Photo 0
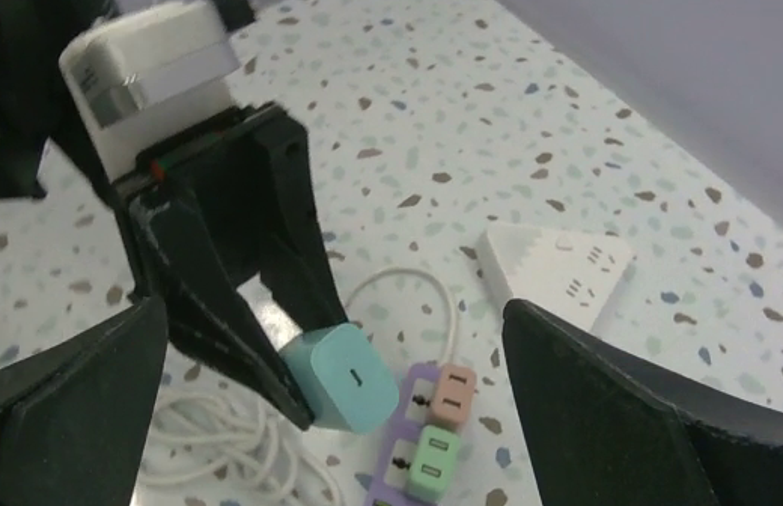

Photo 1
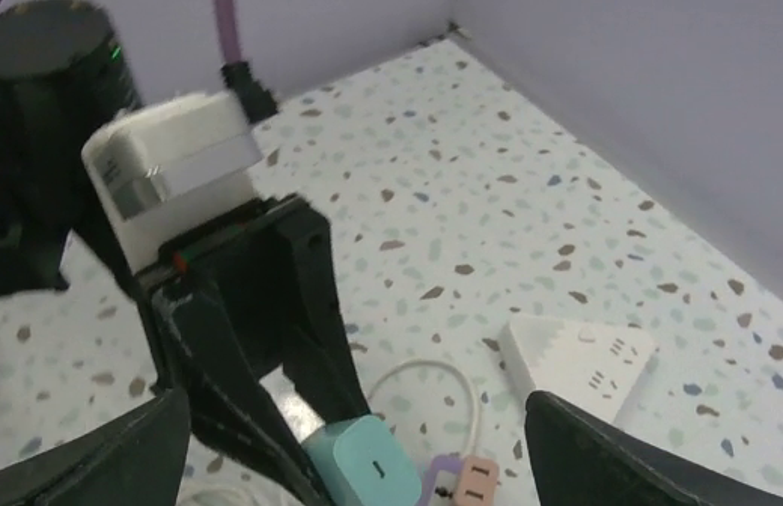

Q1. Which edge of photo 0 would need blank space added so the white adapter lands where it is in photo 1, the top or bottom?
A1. Top

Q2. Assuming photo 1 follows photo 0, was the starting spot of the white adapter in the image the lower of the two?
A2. No

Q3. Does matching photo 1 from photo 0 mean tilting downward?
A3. No

